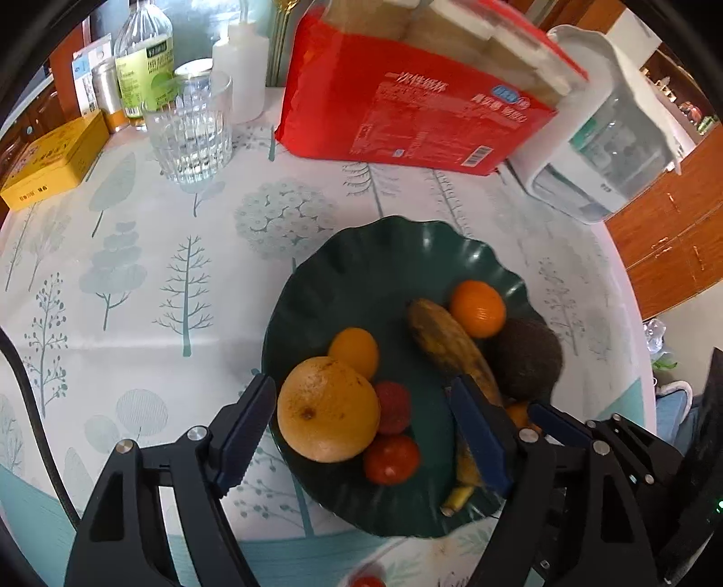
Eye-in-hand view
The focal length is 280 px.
Q: Can you tell if point (179, 487) is closer to the camera than the big orange at (327, 408)? Yes or no?
A: Yes
Q: From the camera's point of view, which is nearer: point (291, 339) or point (269, 285)?
A: point (291, 339)
Q: how far point (469, 329) from the big orange at (327, 408)
Give it in centimetres. Just the number.
A: 12.4
Q: Could you estimate how far point (469, 329) is from the camera in centimetres? Just the number.
A: 19.4
Q: What depth does the camera see point (315, 207) at in centimetres? Just the number.
A: 22.8
Q: Compute the depth of point (167, 274) in camera coordinates. Give it in centimetres. Just the number.
A: 17.3
Q: distance from camera to point (148, 328) in centimetres? Just the number.
A: 15.6
Q: How much is the distance from point (167, 274) to point (291, 339) in centimetres? Just the number.
A: 11.3
